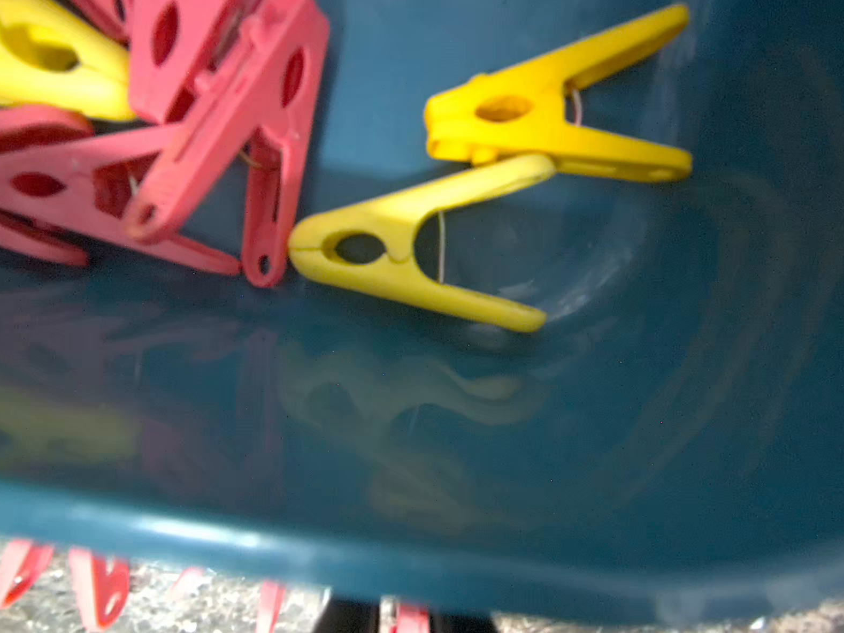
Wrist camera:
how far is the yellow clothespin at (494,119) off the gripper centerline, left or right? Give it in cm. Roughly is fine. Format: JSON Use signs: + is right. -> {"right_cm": 2}
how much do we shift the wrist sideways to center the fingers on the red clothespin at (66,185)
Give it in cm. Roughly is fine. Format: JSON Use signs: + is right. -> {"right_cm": -7}
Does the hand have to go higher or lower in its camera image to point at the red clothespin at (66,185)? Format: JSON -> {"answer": "up"}
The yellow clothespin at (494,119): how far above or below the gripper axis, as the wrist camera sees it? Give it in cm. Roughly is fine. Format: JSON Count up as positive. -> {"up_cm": 9}
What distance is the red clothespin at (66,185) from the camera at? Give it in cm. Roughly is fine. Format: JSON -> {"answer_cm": 8}
